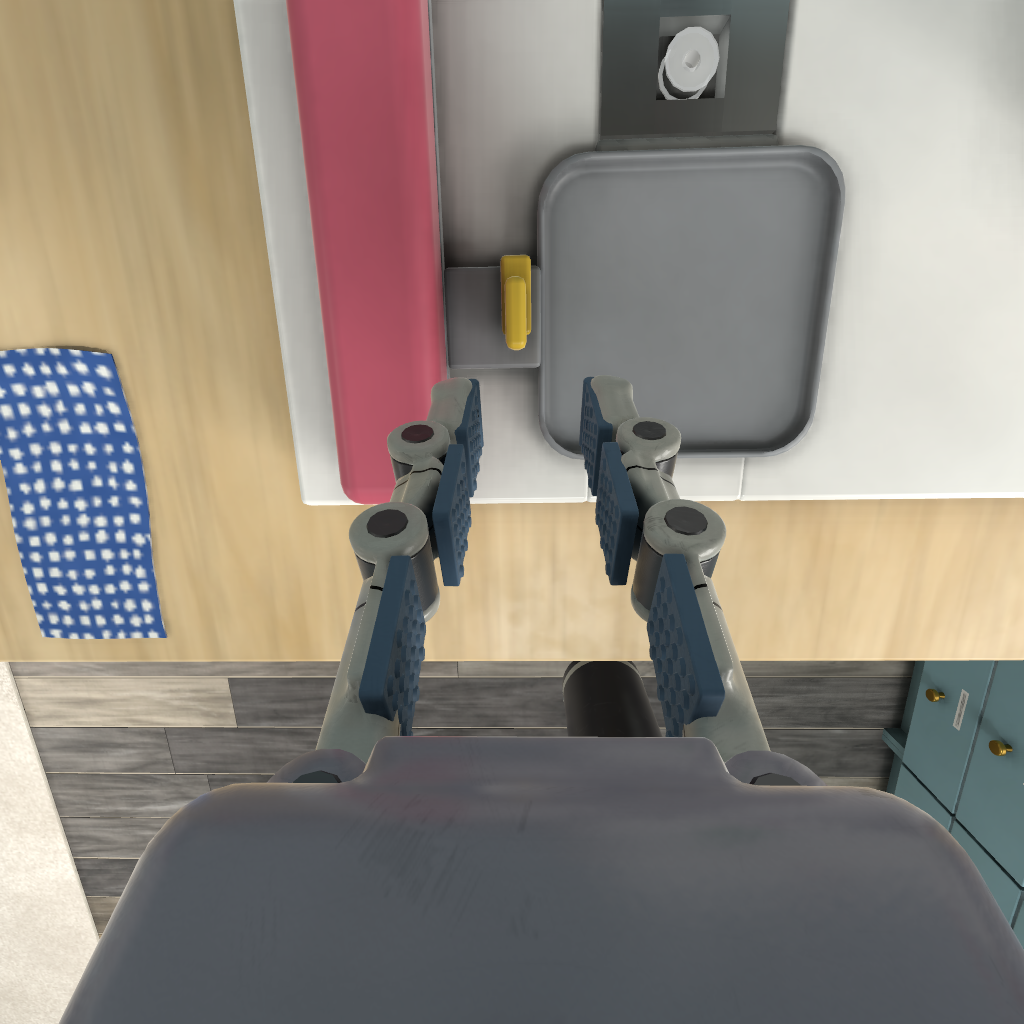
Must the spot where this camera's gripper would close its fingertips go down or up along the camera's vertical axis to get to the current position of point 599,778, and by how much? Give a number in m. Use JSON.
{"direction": "down", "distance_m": 0.045}

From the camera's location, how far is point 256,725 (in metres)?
1.300

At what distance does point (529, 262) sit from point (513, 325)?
30mm

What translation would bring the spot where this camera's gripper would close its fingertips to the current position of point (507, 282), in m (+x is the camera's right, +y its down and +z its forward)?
(-0.007, -0.067, 0.050)

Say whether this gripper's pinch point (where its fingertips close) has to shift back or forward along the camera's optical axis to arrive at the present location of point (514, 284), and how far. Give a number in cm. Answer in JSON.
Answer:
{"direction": "forward", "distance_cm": 5.0}

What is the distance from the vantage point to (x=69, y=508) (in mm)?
331

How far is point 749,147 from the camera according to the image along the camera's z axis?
0.198 metres

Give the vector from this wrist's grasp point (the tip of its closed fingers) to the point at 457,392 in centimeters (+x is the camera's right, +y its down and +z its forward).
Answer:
(-2.0, -1.4, -0.2)

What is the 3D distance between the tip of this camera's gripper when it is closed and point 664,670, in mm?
70

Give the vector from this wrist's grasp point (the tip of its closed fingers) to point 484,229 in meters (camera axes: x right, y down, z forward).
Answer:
(-0.017, -0.102, 0.079)

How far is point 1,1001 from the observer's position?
160.7 centimetres

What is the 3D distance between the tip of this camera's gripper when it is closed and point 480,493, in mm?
113

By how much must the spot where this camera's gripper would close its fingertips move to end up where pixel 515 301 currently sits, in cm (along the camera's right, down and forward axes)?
(-0.4, -6.0, 5.1)

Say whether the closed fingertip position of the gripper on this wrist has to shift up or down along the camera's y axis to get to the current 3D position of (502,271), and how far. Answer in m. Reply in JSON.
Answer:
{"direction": "up", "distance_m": 0.077}

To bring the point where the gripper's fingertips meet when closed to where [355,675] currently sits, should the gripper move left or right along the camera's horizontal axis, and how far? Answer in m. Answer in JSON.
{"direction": "left", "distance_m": 0.028}

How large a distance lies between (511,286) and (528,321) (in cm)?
2.1

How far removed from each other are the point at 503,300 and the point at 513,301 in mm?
17

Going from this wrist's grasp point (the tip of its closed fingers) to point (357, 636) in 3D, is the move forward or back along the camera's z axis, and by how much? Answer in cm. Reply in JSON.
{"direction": "back", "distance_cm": 5.9}

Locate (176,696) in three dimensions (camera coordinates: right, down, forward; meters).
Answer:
(-0.843, 0.464, 1.282)

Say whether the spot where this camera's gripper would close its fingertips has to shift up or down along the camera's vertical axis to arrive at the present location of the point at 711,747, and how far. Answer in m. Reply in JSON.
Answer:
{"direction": "down", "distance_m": 0.044}
